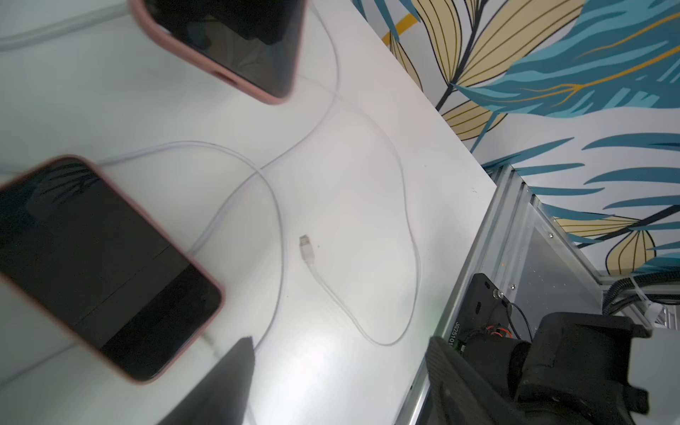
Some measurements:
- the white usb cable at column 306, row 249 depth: 0.234 meters
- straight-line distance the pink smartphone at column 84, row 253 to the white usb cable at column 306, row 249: 0.158 meters
